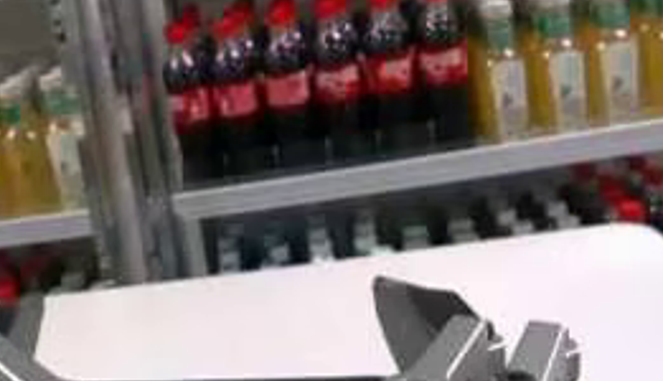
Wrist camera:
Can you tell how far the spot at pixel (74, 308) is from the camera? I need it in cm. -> 63.6 cm
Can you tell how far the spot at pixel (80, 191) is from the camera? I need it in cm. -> 118.5 cm
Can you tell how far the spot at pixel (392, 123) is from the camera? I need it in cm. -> 119.2 cm
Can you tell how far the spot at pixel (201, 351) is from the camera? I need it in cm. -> 54.8 cm
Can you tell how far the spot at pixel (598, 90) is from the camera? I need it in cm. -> 117.6 cm
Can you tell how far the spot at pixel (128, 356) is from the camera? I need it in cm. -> 55.1 cm
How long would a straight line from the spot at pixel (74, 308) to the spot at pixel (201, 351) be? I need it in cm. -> 14.4 cm
